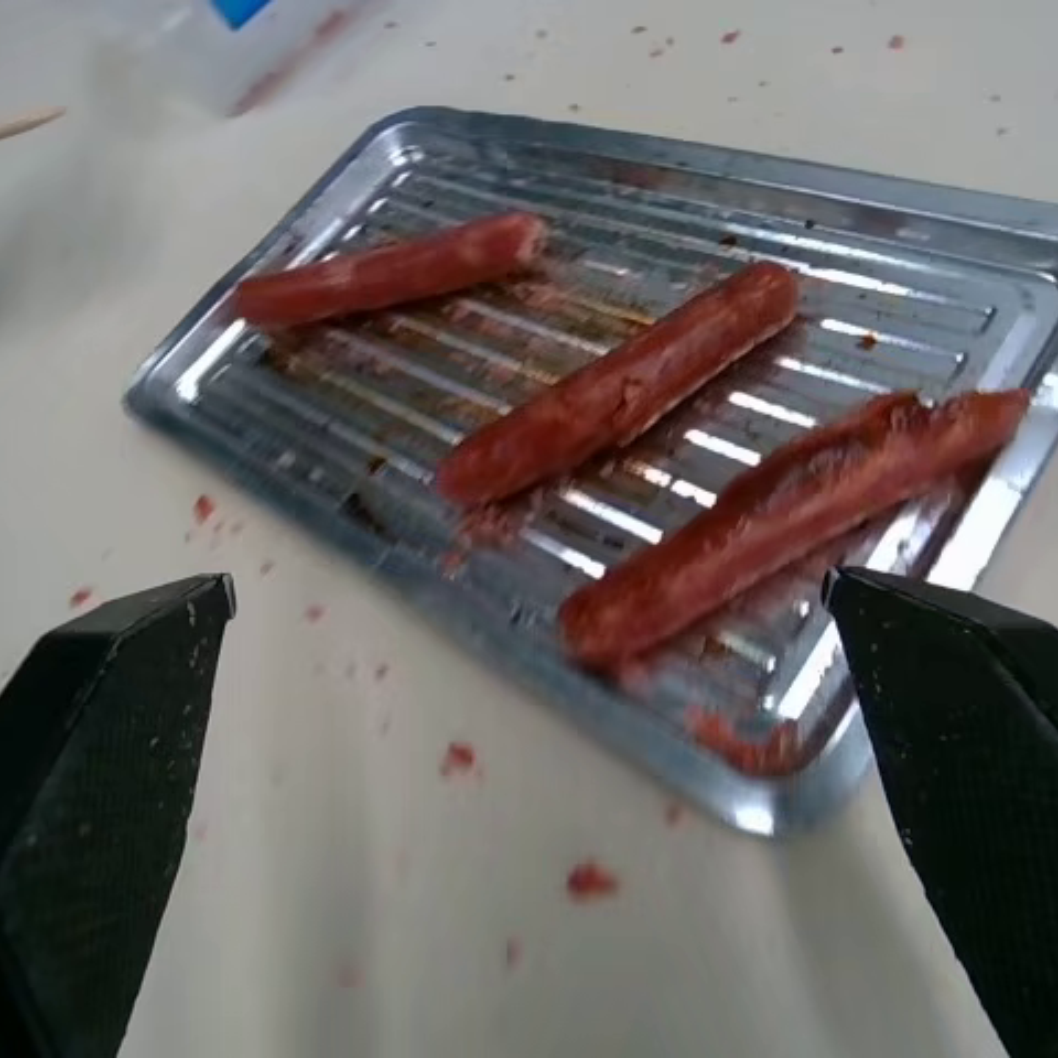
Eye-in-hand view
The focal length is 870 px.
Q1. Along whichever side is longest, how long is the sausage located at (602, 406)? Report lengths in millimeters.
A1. 94 millimeters

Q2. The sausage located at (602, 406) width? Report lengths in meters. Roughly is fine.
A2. 0.02 meters

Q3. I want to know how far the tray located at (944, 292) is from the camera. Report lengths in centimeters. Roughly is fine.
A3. 20 centimeters

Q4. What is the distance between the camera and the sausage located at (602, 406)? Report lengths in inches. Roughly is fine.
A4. 8 inches

